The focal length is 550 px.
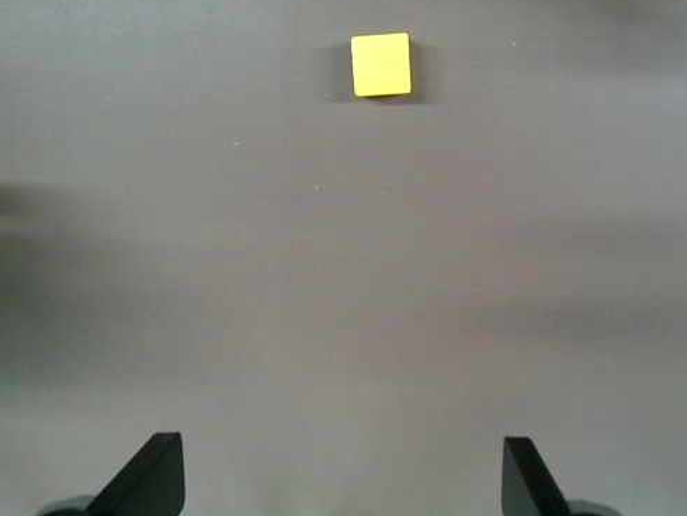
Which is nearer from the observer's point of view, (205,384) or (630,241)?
(630,241)

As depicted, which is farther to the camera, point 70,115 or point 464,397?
point 464,397

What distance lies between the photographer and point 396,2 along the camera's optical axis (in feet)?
1.606

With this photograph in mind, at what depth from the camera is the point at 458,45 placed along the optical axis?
494mm

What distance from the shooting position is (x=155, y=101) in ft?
1.768

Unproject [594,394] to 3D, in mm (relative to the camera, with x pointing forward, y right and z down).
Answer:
(584, 279, 152)

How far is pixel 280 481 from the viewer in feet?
2.162

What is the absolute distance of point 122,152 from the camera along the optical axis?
0.557 meters

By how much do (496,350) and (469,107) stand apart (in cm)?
25.8

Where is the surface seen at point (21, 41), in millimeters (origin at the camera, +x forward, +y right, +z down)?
(535, -305, -206)

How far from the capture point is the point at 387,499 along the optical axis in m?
0.653

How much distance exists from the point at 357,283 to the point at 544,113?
25.1 cm

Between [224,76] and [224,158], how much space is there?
78mm

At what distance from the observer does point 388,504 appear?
2.145ft

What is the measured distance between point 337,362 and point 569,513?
498 mm

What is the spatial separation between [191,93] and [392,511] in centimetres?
52.3

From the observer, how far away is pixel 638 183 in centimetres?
51.3

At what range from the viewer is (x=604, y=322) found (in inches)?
21.98

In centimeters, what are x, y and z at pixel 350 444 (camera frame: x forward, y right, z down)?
(63.4, 0.9, 21.7)

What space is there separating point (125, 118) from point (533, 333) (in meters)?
0.470

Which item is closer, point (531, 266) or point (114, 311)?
point (531, 266)
